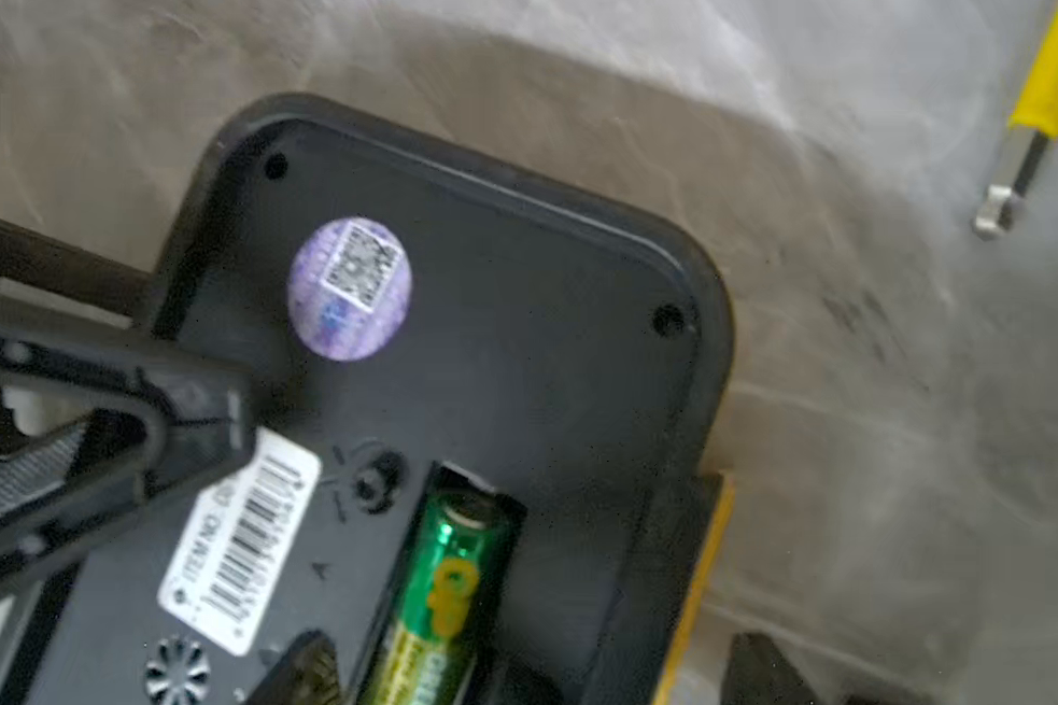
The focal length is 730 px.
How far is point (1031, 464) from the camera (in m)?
0.127
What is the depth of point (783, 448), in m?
0.138
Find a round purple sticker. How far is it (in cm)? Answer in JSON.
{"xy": [352, 272], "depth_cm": 13.2}
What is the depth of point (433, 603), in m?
0.112
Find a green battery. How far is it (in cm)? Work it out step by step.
Location: (460, 541)
Edge pixels: (383, 639), (468, 668)
Apparent size = sqrt((468 - 383)**2 + (668 - 639)**2) = 90 px
Physical size ~ 1.4 cm
Depth = focal length * physical size / apparent size = 730 * 1.4 / 90 = 11.4 cm
